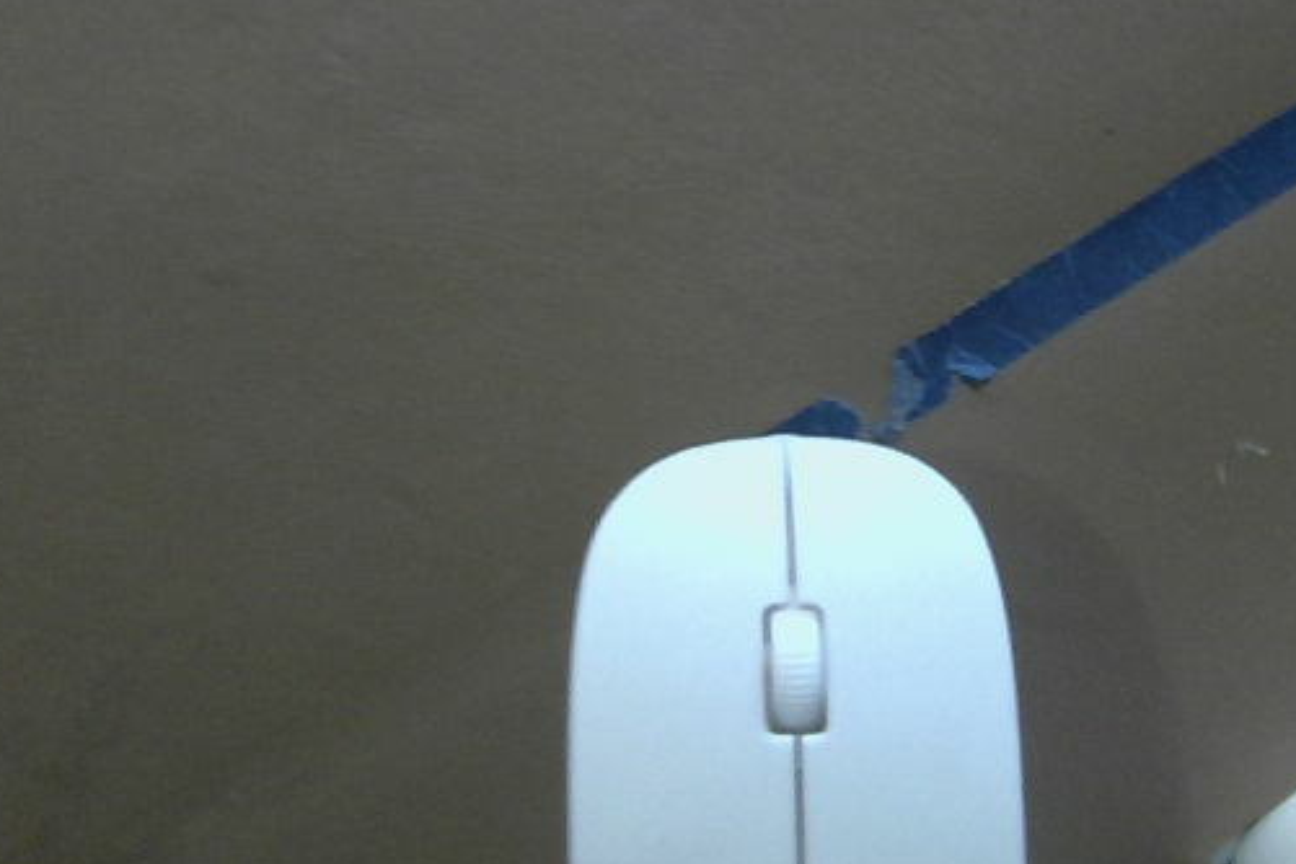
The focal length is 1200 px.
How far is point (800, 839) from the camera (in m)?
0.14
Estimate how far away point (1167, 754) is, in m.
0.17
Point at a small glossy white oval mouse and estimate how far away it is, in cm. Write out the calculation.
Location: (795, 702)
Edge pixels: (572, 667), (1010, 667)
Size in the image = 1010 − 572 = 438 px
Physical size ≈ 5.4 cm
Depth = focal length × physical size / size in the image = 1200 × 5.4 / 438 = 14.8 cm
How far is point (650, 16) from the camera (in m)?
0.17
